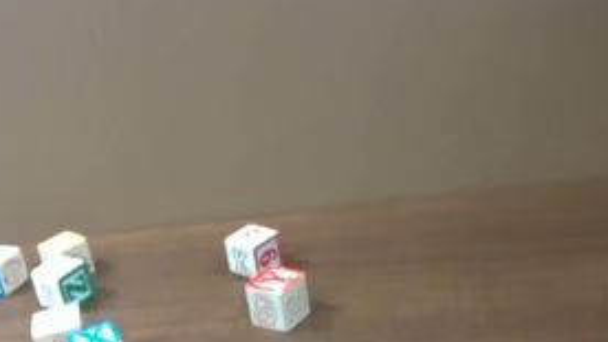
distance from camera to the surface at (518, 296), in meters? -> The camera is 0.462m from the surface at (518, 296).
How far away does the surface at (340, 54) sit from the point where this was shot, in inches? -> The depth is 23.1in.
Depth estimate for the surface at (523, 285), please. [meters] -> Somewhere near 0.475m.
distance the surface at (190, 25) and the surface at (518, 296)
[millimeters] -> I get 325mm.
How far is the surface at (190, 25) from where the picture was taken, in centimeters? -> The camera is 58.0cm from the surface at (190, 25).
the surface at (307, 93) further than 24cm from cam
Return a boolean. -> true
